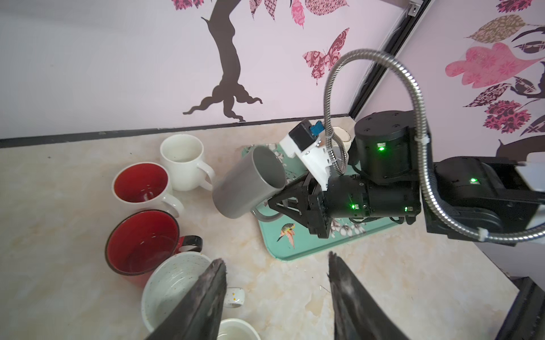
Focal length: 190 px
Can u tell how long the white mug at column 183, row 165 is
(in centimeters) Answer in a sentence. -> The longest visible dimension of the white mug at column 183, row 165 is 11.3 centimetres.
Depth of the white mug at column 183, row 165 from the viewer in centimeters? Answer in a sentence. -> The range from the camera to the white mug at column 183, row 165 is 36.5 centimetres.
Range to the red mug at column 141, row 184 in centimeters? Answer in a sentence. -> Relative to the camera, the red mug at column 141, row 184 sits at a depth of 36.4 centimetres.
